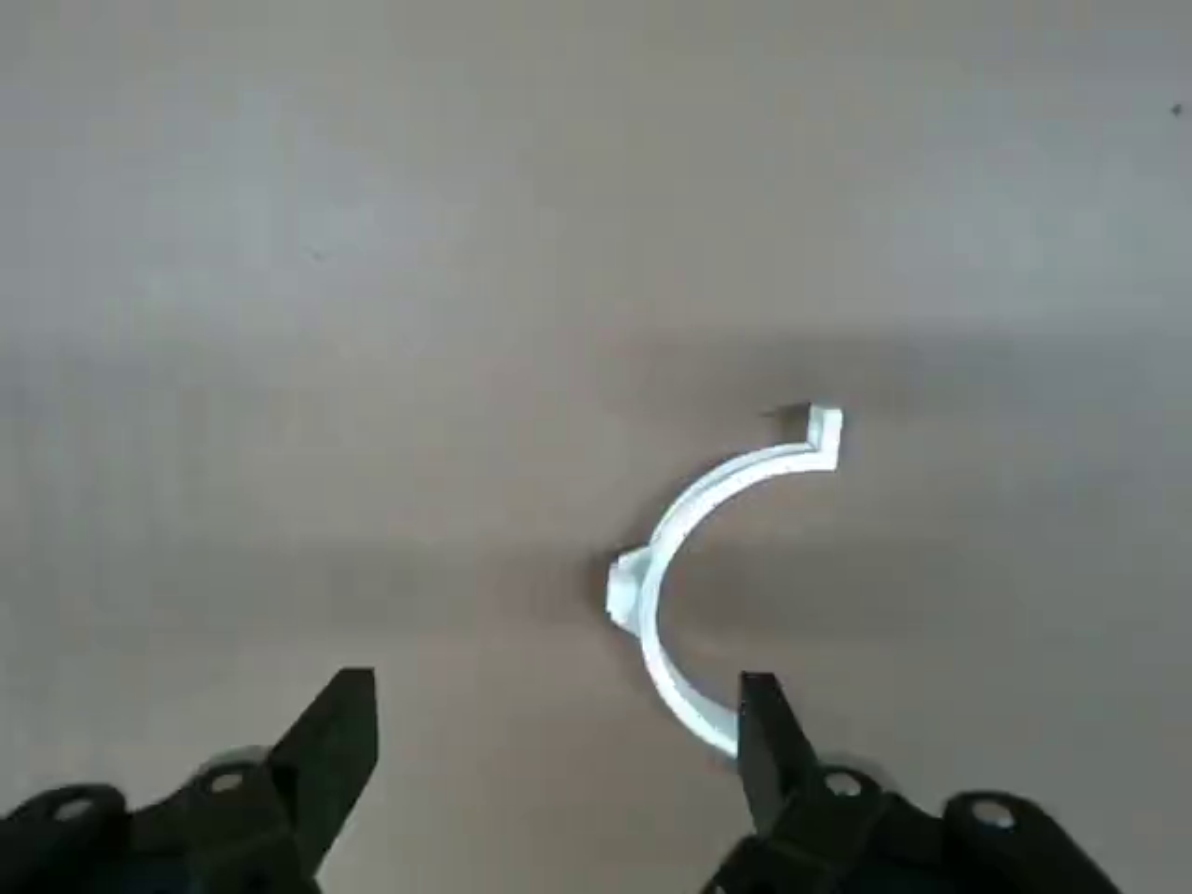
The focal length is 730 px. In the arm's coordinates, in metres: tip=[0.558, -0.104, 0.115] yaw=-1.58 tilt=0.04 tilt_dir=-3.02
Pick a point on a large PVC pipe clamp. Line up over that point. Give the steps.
Large PVC pipe clamp: at (639, 568)
Where the gripper would land: (580, 540)
Error right in the image ≈ 0.022 m
Error up in the image ≈ -0.010 m
Image right, in the arm's axes = (cos(yaw), sin(yaw)) = (cos(-1.58), sin(-1.58)) = (-0.009, -1.000)
Image up, in the arm's axes = (-sin(yaw), cos(yaw)) = (1.000, -0.009)
Move = error right × image right + error up × image up = 0.022 × (-0.009, -1.000) + (-0.010) × (1.000, -0.009) = (-0.010, -0.022) m
New position = tip + move = (0.558, -0.104) + (-0.010, -0.022) = (0.548, -0.126) m
Length of the move = √((-0.010)² + (-0.022)²) = 0.024 m
Lined up before moving (within 0.02 m)? 0.024 ≥ 0.02, so no
